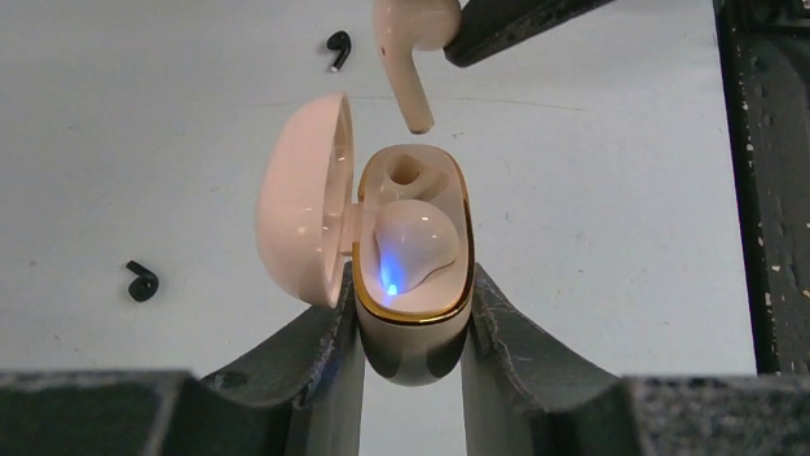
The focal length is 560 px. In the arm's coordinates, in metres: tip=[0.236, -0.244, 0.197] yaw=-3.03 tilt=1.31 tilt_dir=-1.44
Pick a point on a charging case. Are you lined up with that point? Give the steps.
Charging case: at (316, 224)
Spot straight below the gripper: (418, 276)
Offset right in the picture ≈ -0.011 m
Offset up in the picture ≈ -0.011 m (as if seen from straight overhead; perspective puts the point's pixel above the landing spot)
Picture right, in the arm's axes = (cos(yaw), sin(yaw)) = (cos(-3.03), sin(-3.03)) = (-0.994, -0.111)
Picture up, in the arm's axes = (-sin(yaw), cos(yaw)) = (0.111, -0.994)
Move = offset right × picture right + offset up × picture up = -0.011 × (-0.994, -0.111) + (-0.011) × (0.111, -0.994) = (0.010, 0.012) m
Target = tip + move = (0.236, -0.244) + (0.010, 0.012) = (0.246, -0.232) m
Distance to move = √(0.010² + 0.012²) = 0.016 m
Lined up (within 0.02 m)? 0.016 < 0.02, so yes
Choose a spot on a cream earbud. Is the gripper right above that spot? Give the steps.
Cream earbud: at (414, 229)
Spot straight below the gripper: (418, 276)
Offset right in the picture ≈ 0.004 m
Offset up in the picture ≈ -0.008 m (as if seen from straight overhead; perspective puts the point's pixel above the landing spot)
Picture right, in the arm's axes = (cos(yaw), sin(yaw)) = (cos(-3.03), sin(-3.03)) = (-0.994, -0.111)
Picture up, in the arm's axes = (-sin(yaw), cos(yaw)) = (0.111, -0.994)
Move = offset right × picture right + offset up × picture up = 0.004 × (-0.994, -0.111) + (-0.008) × (0.111, -0.994) = (-0.005, 0.008) m
Target = tip + move = (0.236, -0.244) + (-0.005, 0.008) = (0.231, -0.236) m
Distance to move = √((-0.005)² + 0.008²) = 0.009 m
Lined up (within 0.02 m)? 0.009 < 0.02, so yes
